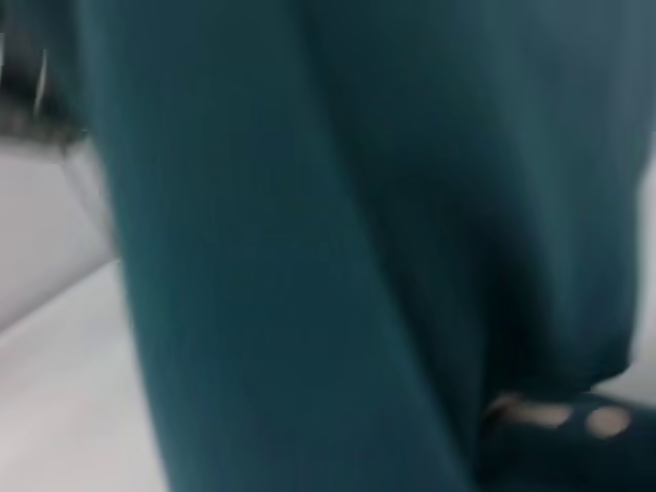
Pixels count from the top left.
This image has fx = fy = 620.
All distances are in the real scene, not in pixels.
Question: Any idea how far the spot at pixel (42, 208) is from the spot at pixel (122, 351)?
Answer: Around 9.7 inches.

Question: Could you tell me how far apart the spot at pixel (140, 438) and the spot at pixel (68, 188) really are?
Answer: Around 15.2 inches.

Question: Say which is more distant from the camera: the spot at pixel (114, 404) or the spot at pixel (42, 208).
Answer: The spot at pixel (42, 208).

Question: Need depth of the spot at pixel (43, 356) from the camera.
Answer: Around 23.2 inches.

